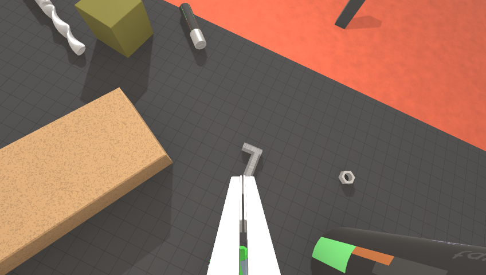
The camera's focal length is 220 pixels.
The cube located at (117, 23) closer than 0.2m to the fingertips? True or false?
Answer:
true
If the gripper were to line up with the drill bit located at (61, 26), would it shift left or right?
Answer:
left
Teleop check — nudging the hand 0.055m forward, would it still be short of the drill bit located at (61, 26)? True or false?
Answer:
true
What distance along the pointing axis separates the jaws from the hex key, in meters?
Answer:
0.037
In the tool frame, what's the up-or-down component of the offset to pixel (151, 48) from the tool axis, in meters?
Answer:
up 0.065
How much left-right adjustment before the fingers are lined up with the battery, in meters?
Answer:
left 0.043
